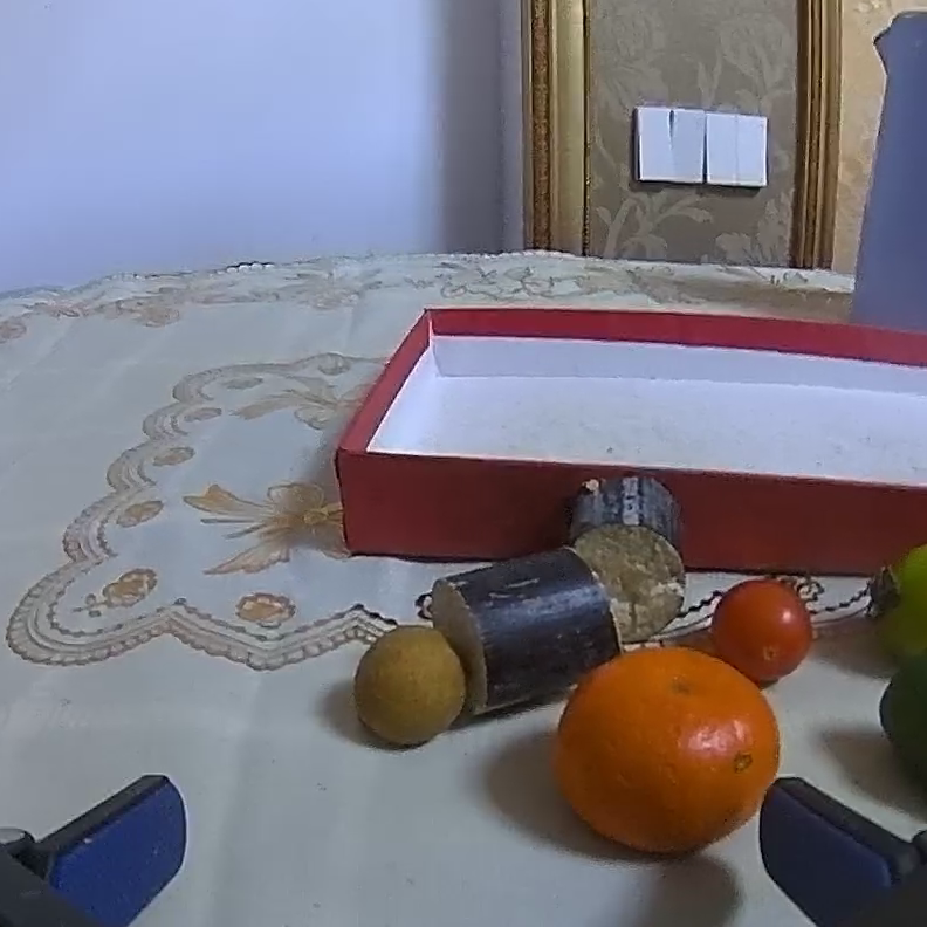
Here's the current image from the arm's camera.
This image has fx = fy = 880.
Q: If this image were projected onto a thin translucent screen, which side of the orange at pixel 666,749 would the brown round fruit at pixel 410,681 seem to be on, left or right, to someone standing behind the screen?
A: right
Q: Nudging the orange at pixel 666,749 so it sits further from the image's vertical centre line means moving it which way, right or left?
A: right
